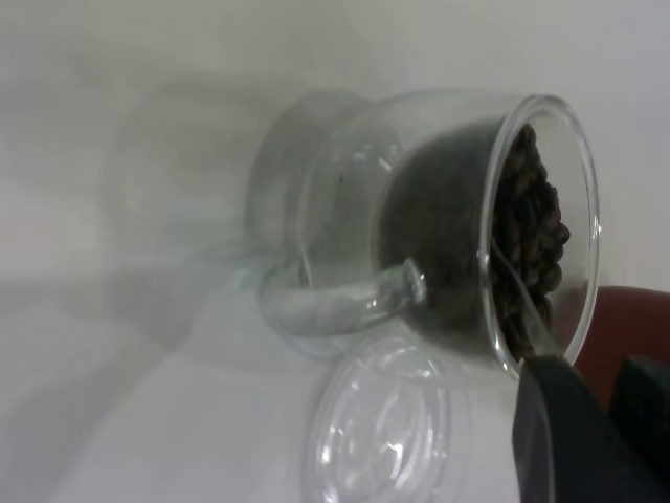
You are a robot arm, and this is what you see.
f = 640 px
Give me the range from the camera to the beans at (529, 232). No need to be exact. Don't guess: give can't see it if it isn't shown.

Around 19 centimeters

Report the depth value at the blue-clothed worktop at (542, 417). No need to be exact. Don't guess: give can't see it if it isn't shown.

can't see it

